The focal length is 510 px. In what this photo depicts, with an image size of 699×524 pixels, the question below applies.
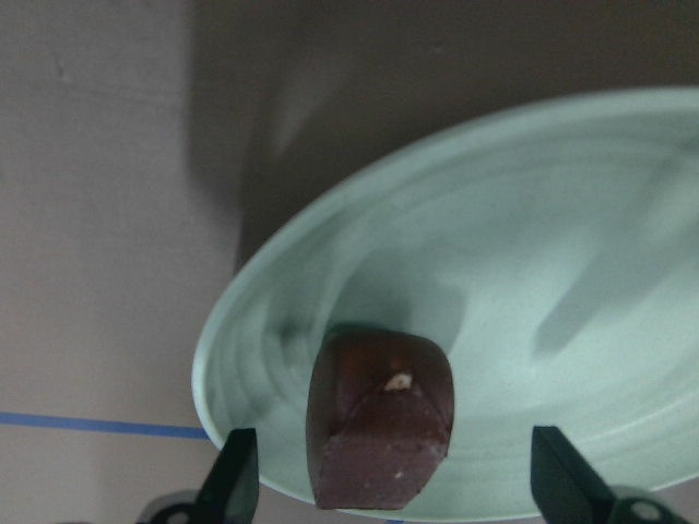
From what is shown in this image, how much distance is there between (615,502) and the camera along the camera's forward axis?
0.11 meters

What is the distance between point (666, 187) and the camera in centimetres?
12.0

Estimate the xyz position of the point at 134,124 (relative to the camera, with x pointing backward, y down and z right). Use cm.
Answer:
(-10.9, -3.0, -4.7)

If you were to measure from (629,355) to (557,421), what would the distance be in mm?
45

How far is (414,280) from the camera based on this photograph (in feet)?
0.46

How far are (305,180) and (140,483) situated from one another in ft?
0.64

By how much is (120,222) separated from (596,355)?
15.4 cm

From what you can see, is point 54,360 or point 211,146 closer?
point 211,146

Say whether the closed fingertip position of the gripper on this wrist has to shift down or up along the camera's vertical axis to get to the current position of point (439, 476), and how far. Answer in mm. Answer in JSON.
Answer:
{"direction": "down", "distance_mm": 34}

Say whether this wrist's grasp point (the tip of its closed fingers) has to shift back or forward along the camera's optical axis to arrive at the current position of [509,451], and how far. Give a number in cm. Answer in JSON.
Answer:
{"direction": "forward", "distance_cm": 5.4}

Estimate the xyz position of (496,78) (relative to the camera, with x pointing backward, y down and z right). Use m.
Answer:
(-0.104, -0.038, 0.029)

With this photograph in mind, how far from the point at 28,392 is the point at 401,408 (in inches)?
5.62

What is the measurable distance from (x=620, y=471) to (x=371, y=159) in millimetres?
174

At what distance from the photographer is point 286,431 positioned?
0.18 metres

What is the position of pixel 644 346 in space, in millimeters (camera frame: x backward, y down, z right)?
(-169, 28, 98)

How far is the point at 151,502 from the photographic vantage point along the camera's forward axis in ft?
0.84

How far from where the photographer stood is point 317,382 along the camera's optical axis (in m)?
0.13

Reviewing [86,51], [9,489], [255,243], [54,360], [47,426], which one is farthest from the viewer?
[9,489]

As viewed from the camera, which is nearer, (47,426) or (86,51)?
(86,51)

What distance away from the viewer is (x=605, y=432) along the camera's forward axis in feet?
0.66

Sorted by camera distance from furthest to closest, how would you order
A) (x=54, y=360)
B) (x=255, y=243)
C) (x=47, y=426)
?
(x=47, y=426), (x=54, y=360), (x=255, y=243)

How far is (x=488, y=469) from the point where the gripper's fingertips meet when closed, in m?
0.08

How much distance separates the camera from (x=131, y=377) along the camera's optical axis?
0.18 metres

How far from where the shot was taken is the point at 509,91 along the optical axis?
10.6 cm

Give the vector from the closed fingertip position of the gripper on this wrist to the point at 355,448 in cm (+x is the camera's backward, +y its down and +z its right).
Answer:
(3.5, -1.2, -1.2)
